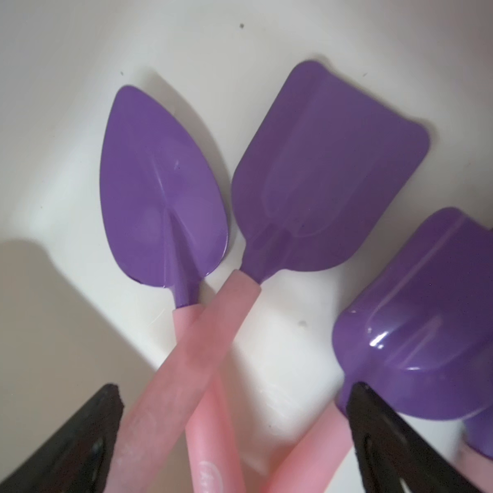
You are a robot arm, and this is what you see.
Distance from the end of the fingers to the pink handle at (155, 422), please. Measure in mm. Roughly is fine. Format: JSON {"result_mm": 47}
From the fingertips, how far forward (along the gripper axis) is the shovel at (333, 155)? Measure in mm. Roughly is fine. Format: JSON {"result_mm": 75}
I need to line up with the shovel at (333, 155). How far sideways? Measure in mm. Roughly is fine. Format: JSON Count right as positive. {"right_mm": 43}
